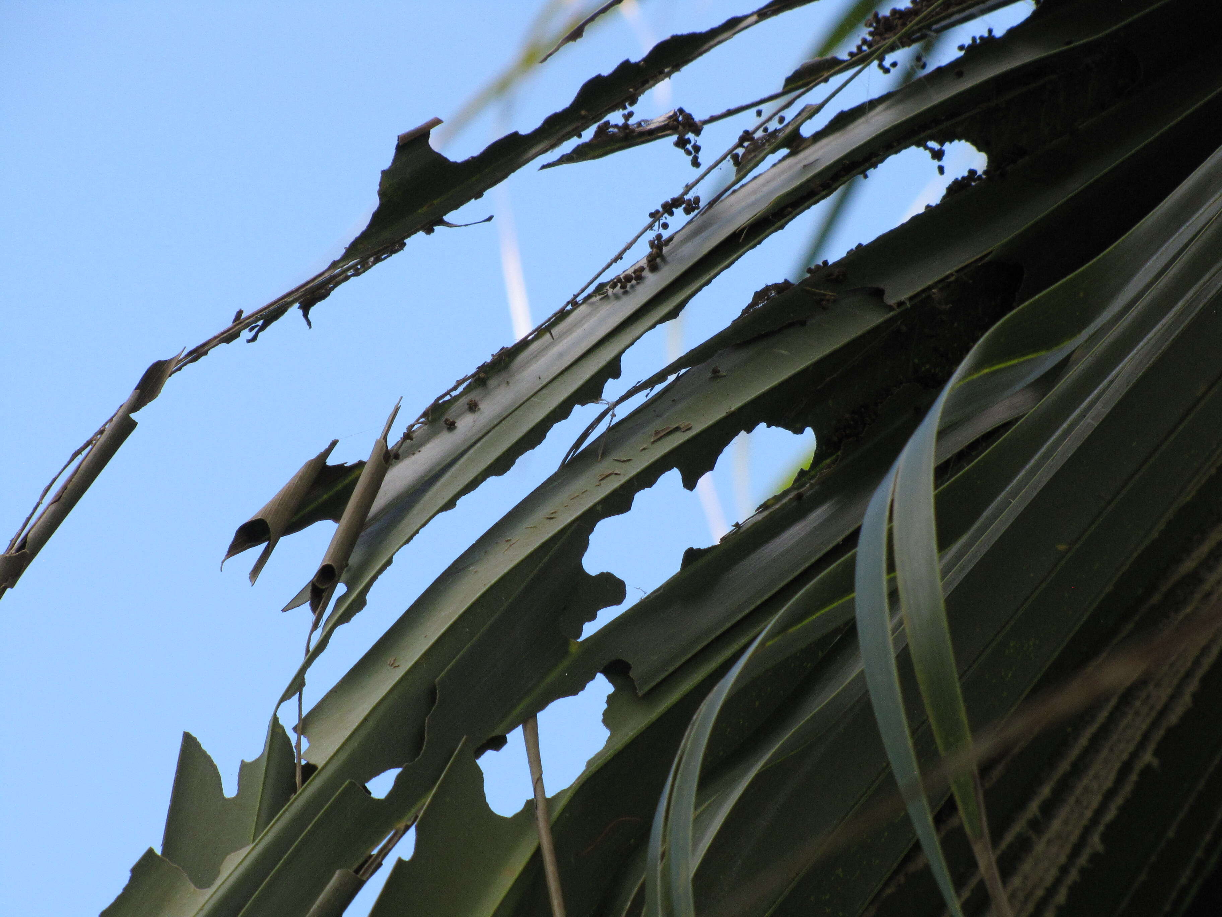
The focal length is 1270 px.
Is the spot at pixel column 1208, row 485 nearer than 1 m to the camera or not? (yes/no)

Yes.

I need to know: is the spot at pixel column 1040, row 665 nearer the camera than the withered leaf fragment located at column 347, row 526 is? (yes/no)

Yes.

What's the range from the camera to the spot at pixel column 829, row 166?

0.666 m.

What's the range from the camera to the spot at pixel column 1032, row 145?

0.686 m.

